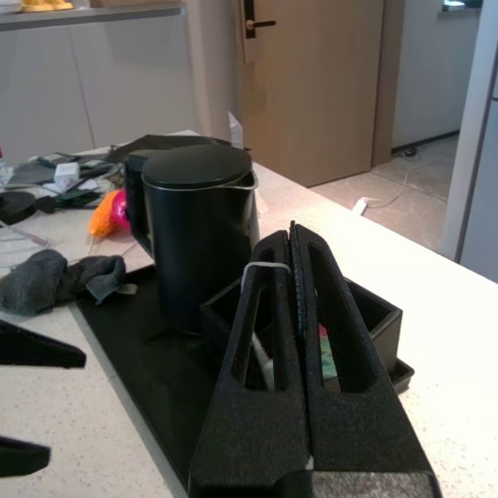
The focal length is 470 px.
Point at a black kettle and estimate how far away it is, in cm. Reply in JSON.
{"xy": [190, 183], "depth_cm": 45.4}
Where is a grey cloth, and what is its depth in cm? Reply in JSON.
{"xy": [43, 284], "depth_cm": 59.4}
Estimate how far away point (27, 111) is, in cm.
189.7
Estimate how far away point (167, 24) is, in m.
2.004
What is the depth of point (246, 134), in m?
2.664
